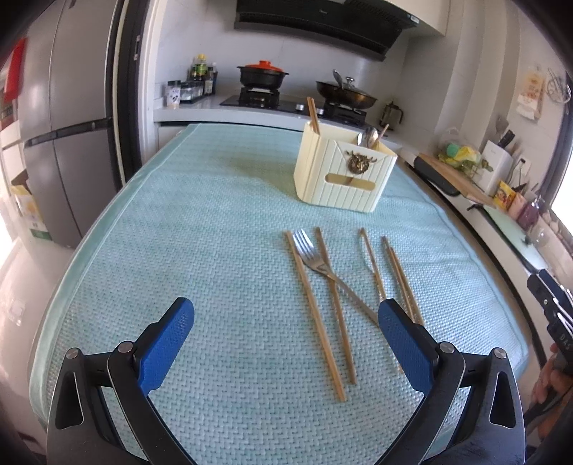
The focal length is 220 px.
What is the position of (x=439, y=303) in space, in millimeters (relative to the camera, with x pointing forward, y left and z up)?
(260, -231, -100)

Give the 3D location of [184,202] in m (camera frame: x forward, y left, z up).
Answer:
(0.331, 0.162, 0.056)

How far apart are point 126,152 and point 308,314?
868 mm

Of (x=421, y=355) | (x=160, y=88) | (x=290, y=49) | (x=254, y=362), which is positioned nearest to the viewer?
(x=421, y=355)

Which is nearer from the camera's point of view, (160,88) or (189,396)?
(189,396)

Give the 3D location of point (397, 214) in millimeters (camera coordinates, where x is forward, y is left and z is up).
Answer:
(432, -243, 48)

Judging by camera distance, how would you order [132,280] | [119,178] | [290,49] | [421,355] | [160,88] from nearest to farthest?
[421,355]
[132,280]
[160,88]
[119,178]
[290,49]

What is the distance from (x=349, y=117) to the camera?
3.048ft

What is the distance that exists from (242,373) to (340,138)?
17.24 inches

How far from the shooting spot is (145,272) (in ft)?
0.72

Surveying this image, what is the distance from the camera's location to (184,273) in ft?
0.76

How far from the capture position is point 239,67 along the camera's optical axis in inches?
30.61

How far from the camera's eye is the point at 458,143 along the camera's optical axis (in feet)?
2.46

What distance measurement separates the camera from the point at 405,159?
2.562ft

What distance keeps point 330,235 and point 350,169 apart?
0.12 m

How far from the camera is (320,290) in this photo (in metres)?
0.25

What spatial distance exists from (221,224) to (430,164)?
0.75m

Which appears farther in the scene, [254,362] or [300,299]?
[300,299]

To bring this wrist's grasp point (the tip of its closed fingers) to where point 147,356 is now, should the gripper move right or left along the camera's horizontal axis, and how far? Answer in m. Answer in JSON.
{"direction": "left", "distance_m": 0.049}

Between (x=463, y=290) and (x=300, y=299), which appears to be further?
(x=463, y=290)

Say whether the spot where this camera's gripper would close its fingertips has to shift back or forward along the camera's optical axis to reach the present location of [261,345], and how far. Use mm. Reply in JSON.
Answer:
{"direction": "forward", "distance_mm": 58}

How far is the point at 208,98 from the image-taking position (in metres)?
0.91

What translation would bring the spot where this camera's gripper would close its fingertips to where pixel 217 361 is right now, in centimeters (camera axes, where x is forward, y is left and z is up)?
(3.7, 5.9, -7.6)

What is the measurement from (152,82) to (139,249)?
27.55 inches

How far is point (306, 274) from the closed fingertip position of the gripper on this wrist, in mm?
135

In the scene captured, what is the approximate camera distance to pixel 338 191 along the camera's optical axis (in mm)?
371

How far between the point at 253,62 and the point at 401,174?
1.03 m
